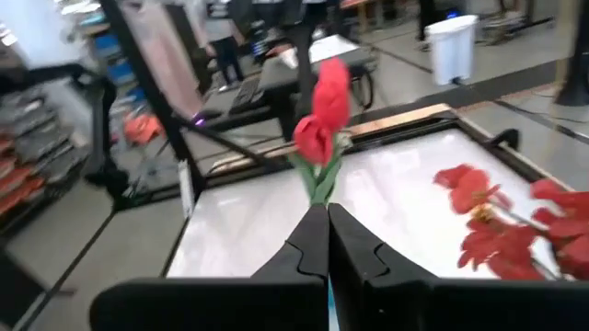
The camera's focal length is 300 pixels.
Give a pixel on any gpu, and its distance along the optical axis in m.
I can't see the gpu here.

From where this photo was taken, how far away is the spot at pixel (132, 188)? No need to be exact. Answer in a sentence.
It's about 0.90 m away.

Find the distance between the spot at pixel (288, 94) and the camera. No need to be exact. Answer in a sentence.
The camera is 1.17 m from the spot at pixel (288, 94).

Locate any rosebuds with one point.
(328, 101)

